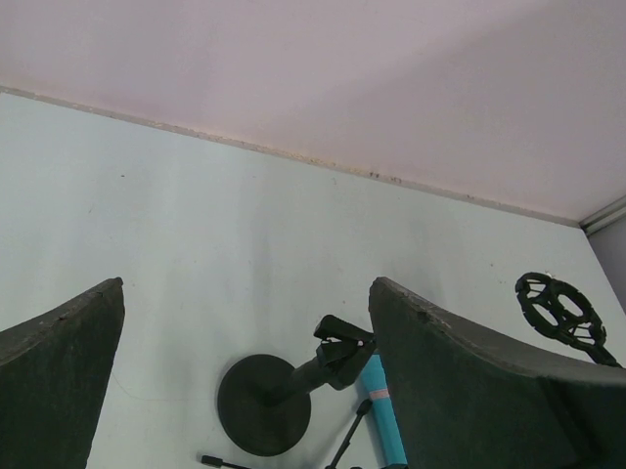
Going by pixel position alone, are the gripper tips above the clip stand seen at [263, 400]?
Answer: yes
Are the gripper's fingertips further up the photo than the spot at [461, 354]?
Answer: yes
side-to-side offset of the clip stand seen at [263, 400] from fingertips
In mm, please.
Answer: right 16 millimetres
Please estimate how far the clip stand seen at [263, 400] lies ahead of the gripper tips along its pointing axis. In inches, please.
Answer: 3 inches
